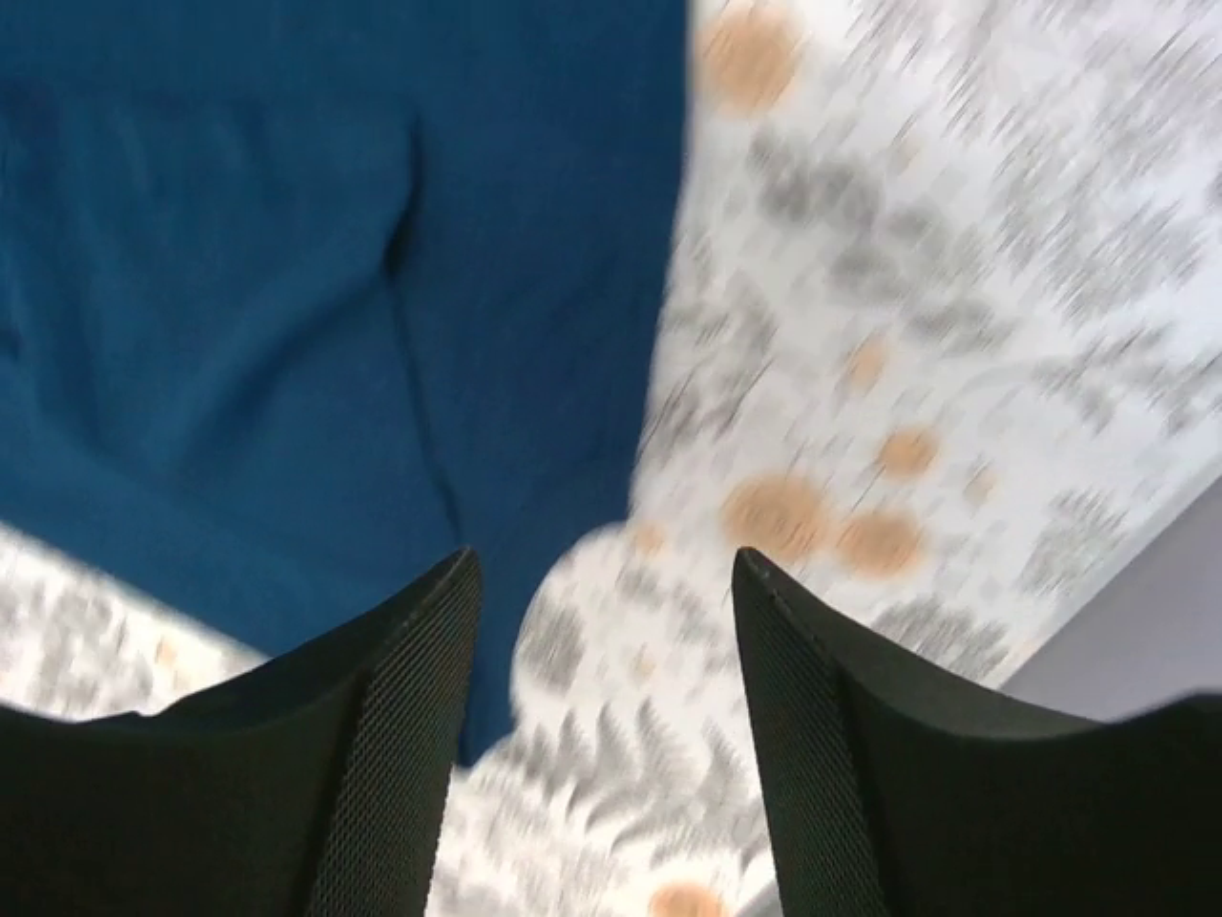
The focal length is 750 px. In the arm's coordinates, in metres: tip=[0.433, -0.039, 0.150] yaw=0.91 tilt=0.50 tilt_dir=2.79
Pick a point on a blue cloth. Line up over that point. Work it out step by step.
Blue cloth: at (333, 253)
Going straight down, the gripper lands at: (670, 373)
Error right in the picture ~ -0.124 m
Error up in the picture ~ 0.042 m
Picture right, in the arm's axes = (cos(yaw), sin(yaw)) = (cos(0.91), sin(0.91)) = (0.614, 0.790)
Picture up, in the arm's axes = (-sin(yaw), cos(yaw)) = (-0.790, 0.614)
Move = error right * picture right + error up * picture up = -0.124 * (0.614, 0.790) + 0.042 * (-0.790, 0.614) = (-0.109, -0.072) m
Target = tip + move = (0.433, -0.039) + (-0.109, -0.072) = (0.324, -0.111) m
Length of the move = sqrt((-0.109)**2 + (-0.072)**2) = 0.131 m
Lined up already (within 0.02 m)? 0.131 >= 0.02, so no
